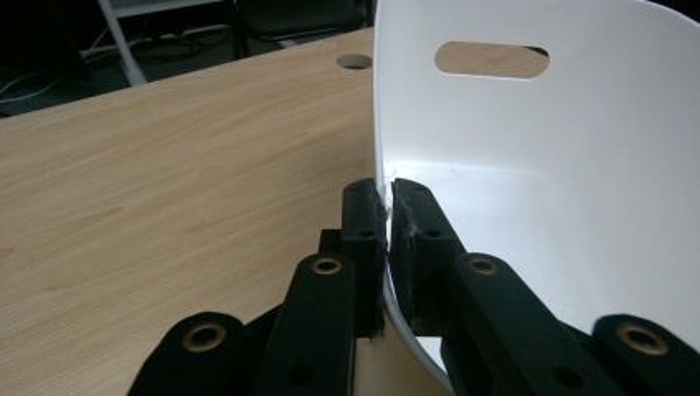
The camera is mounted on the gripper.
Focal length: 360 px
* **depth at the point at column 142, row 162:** 32.7 centimeters.
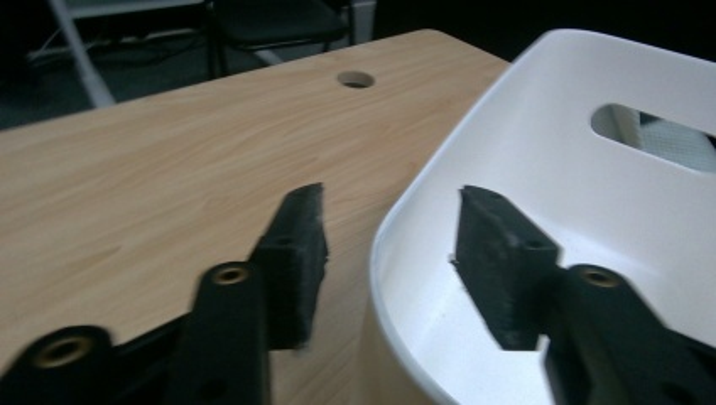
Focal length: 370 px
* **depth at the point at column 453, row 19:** 121.4 centimeters.
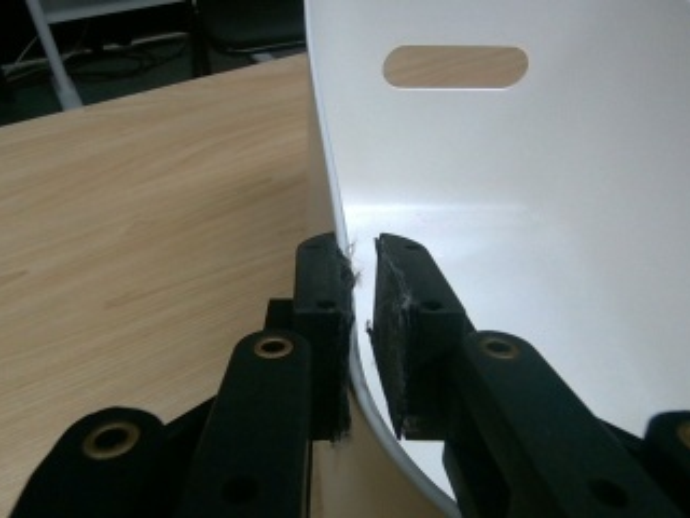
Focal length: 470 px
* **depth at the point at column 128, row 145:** 38.1 centimeters.
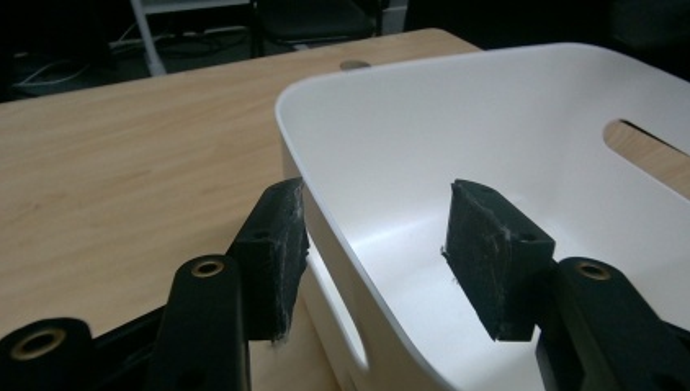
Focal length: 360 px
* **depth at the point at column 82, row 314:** 24.1 centimeters.
